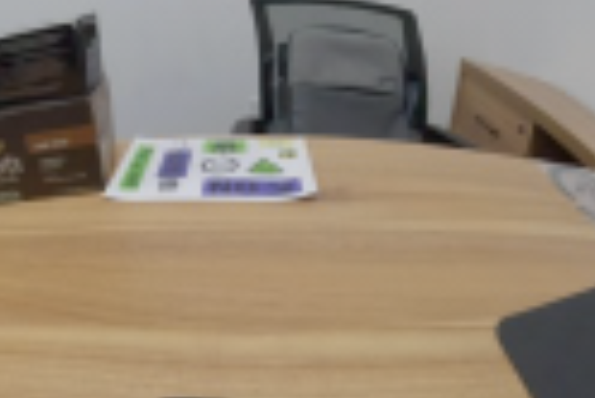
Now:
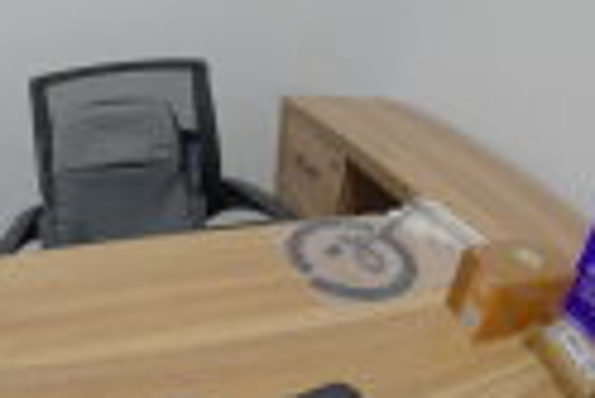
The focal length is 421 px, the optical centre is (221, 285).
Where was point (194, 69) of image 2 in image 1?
[405, 18]
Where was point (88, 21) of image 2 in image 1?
out of view
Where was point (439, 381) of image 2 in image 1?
out of view
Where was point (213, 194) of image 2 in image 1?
[425, 134]
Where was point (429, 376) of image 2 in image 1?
out of view
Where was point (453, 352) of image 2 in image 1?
out of view
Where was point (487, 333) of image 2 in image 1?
out of view
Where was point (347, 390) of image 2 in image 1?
out of view
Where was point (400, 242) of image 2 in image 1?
out of view
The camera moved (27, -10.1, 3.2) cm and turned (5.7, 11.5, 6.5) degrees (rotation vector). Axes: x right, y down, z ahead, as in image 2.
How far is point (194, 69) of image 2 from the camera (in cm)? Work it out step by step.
In image 1: (405, 18)
Lens distortion: too large to triangulate
Depth ≈ 91.9 cm
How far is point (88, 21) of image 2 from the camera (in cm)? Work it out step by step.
In image 1: out of view, so can't triangulate
Depth ≈ 121.0 cm
